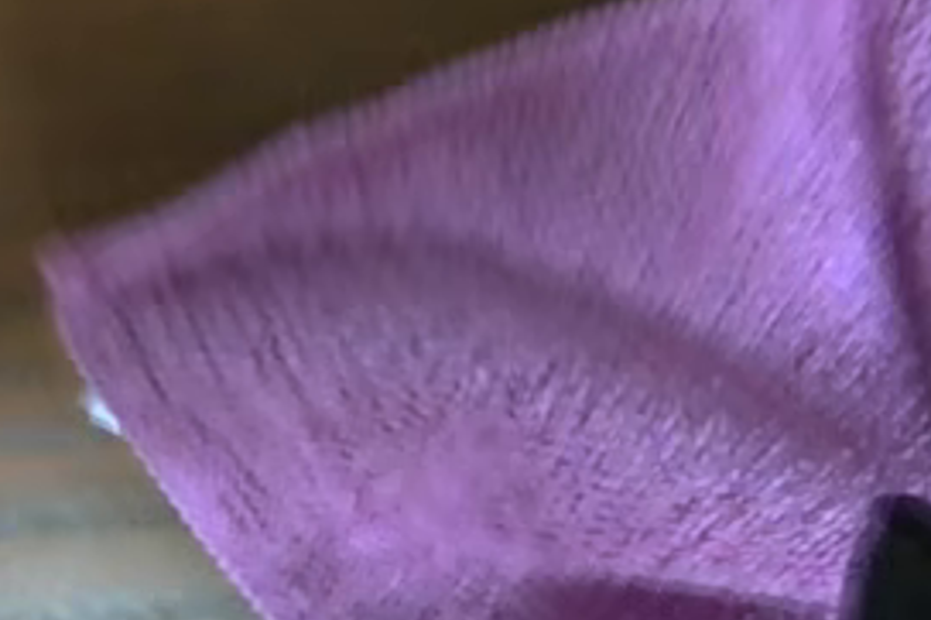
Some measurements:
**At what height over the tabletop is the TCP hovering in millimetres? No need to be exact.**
74

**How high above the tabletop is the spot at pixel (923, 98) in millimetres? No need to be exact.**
21

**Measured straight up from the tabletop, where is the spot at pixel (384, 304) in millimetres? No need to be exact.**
17

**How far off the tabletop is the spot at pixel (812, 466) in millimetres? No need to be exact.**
19

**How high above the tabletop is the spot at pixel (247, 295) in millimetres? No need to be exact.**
17

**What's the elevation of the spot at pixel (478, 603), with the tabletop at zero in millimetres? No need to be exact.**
15

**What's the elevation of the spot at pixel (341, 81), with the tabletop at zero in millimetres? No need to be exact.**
0

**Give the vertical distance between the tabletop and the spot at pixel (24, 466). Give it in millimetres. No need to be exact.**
0

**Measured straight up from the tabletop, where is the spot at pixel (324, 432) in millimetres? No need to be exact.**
18

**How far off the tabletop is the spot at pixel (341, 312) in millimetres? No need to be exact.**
17

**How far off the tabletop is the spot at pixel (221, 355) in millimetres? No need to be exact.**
19

